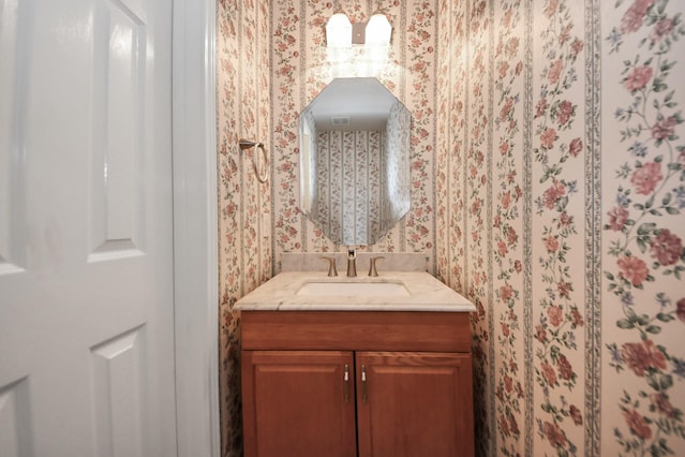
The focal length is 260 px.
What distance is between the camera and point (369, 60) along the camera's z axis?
1308 millimetres

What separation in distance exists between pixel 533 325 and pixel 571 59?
0.62m

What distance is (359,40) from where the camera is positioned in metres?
1.28

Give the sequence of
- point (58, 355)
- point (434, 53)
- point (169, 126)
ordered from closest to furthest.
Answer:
point (58, 355), point (169, 126), point (434, 53)

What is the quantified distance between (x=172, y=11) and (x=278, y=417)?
48.3 inches

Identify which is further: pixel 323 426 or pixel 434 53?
pixel 434 53

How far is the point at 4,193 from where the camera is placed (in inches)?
16.3

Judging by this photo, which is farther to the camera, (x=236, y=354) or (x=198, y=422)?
(x=236, y=354)

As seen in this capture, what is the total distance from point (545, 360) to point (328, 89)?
4.45 ft

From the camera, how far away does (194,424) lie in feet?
2.38

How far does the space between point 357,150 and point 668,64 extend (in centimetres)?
101

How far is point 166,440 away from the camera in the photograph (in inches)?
27.9

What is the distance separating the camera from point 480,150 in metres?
0.90

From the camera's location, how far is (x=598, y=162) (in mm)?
496

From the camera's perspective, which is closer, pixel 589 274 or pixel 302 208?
pixel 589 274

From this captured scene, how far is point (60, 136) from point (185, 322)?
51cm

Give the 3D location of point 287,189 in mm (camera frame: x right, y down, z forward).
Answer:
(-284, -204, 1341)

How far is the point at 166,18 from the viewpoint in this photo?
71 cm

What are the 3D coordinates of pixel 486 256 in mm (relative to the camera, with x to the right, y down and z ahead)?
(488, 97, 872)

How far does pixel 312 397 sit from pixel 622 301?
0.79 meters

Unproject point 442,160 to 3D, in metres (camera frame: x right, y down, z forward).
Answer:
(0.48, -0.33, 1.24)

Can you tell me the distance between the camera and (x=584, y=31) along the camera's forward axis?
518 mm

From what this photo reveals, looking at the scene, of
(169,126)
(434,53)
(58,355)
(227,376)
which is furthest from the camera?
(434,53)
